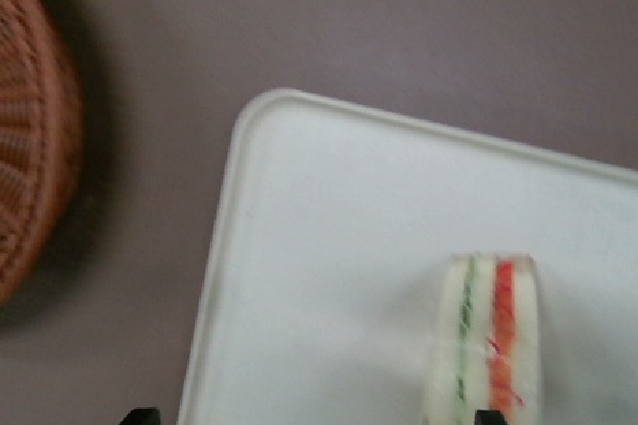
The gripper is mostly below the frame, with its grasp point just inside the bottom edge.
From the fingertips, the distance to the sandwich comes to 15 cm.
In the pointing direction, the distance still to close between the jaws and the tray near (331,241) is 17 cm.
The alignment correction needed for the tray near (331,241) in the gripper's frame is 1 cm left and 3 cm up.
